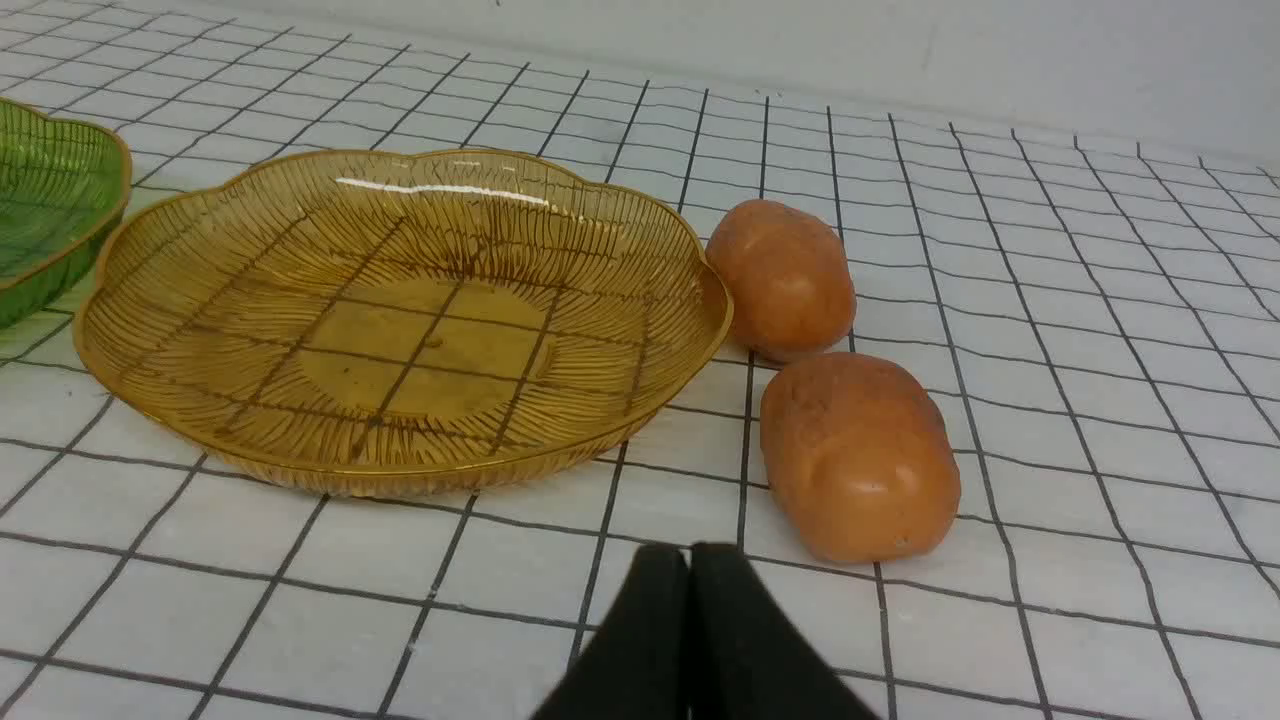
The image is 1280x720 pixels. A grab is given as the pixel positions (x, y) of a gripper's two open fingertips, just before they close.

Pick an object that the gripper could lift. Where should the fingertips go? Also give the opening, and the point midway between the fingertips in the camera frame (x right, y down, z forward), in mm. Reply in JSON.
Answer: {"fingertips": [[735, 459], [965, 468]], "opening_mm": 85, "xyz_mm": [70, 32, 329]}

